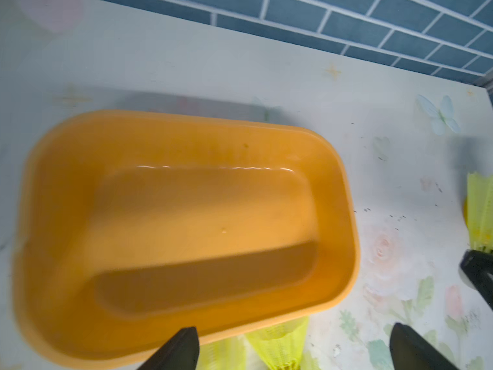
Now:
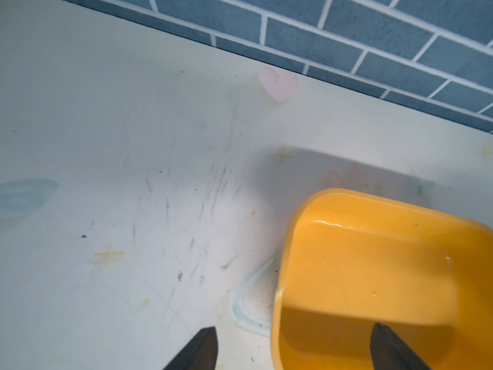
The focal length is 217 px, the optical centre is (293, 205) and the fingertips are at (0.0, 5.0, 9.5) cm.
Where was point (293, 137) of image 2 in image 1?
[87, 75]
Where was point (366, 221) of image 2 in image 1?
[188, 154]
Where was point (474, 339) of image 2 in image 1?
[328, 243]
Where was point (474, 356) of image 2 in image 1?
[328, 259]
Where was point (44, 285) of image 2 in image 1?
out of view
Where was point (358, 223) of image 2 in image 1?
[180, 158]
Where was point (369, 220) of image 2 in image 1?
[188, 151]
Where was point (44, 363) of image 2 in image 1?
out of view
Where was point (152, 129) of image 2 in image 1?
out of view
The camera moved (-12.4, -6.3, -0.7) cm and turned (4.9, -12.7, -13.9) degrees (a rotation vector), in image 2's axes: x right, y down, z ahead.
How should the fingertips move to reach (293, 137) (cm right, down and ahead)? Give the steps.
In image 1: (87, 75)
Lens distortion: small
With the camera's turn undone = (87, 75) rotated by (-4.9, 12.7, 13.9) degrees = (197, 83)
Parallax in x = 197 - 293 = -96 px
Pixels from centre = 197 - 293 = -96 px
Depth = (focal length * move right - pixels from centre * move ahead) / parallax = (217 * (-12.4) - (-96) * (-0.7)) / (-96) = (-2690.8 - 67.2) / (-96) = -2758 / (-96) = 28.7 cm
Right of the camera ≈ -0.1 cm
Down from the camera ≈ -8.4 cm
Offset = (right, down, depth) - fingertips = (-0.1, -8.4, 28.7) - (0.0, 5.0, 9.5) = (-0.1, -13.4, 19.2) cm
Would closing now pinch that exact spot? no
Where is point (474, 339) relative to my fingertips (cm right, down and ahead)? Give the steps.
In image 1: (328, 243)
Lens distortion: small
With the camera's turn undone = (328, 243) rotated by (-4.9, 12.7, 13.9) degrees = (367, 279)
Parallax in x = 367 - 474 = -107 px
Pixels from centre = 367 - 293 = 74 px
Depth = (focal length * move right - pixels from centre * move ahead) / parallax = (217 * (-12.4) - 74 * (-0.7)) / (-107) = (-2690.8 - (-51.8)) / (-107) = -2639 / (-107) = 24.7 cm
Right of the camera ≈ 20.7 cm
Down from the camera ≈ 14.2 cm
Offset = (right, down, depth) - fingertips = (20.7, 14.2, 24.7) - (0.0, 5.0, 9.5) = (20.7, 9.2, 15.2) cm
Would closing now pinch that exact spot? no
